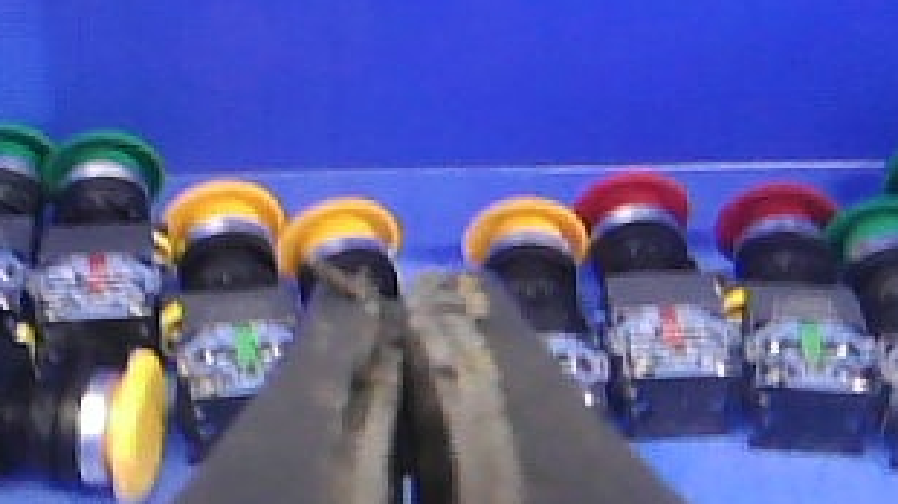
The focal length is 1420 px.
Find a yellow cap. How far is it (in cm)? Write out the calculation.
Pixel: (137, 412)
Opposite edges: (128, 503), (144, 347)
Size in the image = sqrt((144 - 128)**2 + (503 - 347)**2) = 157 px
True size ~ 3.9 cm
Distance from the camera = focal length * true size / size in the image = 1420 * 3.9 / 157 = 35.3 cm
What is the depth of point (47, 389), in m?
0.371
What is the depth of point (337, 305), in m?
0.108
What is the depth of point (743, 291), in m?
0.419
